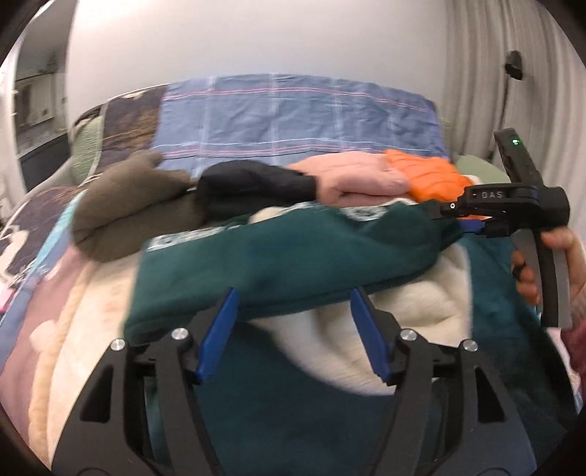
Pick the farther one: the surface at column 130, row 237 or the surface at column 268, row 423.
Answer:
The surface at column 130, row 237
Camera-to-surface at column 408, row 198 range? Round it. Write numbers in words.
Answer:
Forty-four centimetres
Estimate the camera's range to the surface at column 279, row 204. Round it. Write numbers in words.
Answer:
Thirty-eight centimetres
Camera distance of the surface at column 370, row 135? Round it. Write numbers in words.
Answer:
Ninety-nine centimetres
